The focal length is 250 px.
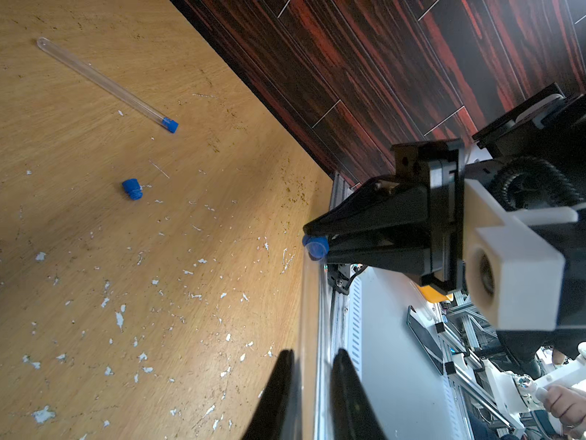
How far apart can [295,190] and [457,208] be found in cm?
44.4

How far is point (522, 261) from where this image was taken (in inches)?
3.32

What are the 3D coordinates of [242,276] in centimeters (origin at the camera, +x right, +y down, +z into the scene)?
(-7.2, 7.8, 36.6)

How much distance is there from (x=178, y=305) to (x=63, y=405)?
108mm

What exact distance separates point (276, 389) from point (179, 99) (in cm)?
48.8

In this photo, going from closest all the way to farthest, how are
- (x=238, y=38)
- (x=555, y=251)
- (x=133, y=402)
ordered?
(x=555, y=251), (x=133, y=402), (x=238, y=38)

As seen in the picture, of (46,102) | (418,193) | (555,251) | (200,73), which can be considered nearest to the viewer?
(555,251)

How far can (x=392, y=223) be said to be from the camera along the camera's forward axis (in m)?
0.158

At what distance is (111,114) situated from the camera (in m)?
0.343

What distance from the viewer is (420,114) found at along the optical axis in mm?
631

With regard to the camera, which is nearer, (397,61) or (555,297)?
(555,297)

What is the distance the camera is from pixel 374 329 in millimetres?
529

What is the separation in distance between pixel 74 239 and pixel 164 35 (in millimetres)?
438

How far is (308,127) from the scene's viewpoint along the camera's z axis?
0.709 metres

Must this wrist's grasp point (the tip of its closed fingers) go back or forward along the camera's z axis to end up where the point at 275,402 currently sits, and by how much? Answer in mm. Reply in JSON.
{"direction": "back", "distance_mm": 31}

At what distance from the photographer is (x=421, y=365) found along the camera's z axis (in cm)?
59.5

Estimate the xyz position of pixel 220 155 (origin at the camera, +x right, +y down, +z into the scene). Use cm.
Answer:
(-12.8, -10.9, 45.5)

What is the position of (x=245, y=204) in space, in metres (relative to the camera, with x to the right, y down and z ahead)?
(-0.080, -0.025, 0.441)

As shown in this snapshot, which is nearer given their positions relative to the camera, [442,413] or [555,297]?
[555,297]

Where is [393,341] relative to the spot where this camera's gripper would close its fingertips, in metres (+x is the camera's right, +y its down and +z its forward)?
(0.230, 0.215, 0.466)

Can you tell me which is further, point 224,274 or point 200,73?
point 200,73

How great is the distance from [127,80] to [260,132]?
0.267 meters

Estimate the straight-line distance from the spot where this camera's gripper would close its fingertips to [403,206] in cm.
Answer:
10.6

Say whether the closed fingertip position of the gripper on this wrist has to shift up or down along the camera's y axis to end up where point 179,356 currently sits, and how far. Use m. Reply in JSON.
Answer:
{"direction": "down", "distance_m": 0.083}

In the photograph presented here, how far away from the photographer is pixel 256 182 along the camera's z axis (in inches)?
19.36

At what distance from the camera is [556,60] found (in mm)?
513

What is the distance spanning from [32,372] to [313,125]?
673mm
